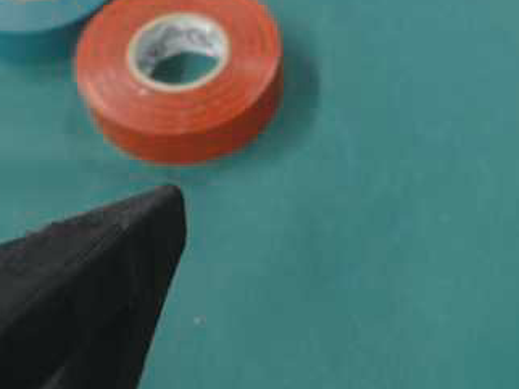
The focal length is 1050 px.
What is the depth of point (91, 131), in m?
0.37
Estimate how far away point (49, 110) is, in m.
0.38
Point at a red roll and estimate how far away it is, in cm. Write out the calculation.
Position in the image: (199, 120)
Edge pixels: (76, 71), (281, 71)
Size in the image = 281 - 76 = 205 px
True size ≈ 7.2 cm
Depth = focal length · true size / size in the image = 1050 · 7.2 / 205 = 36.9 cm
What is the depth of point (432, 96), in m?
0.38
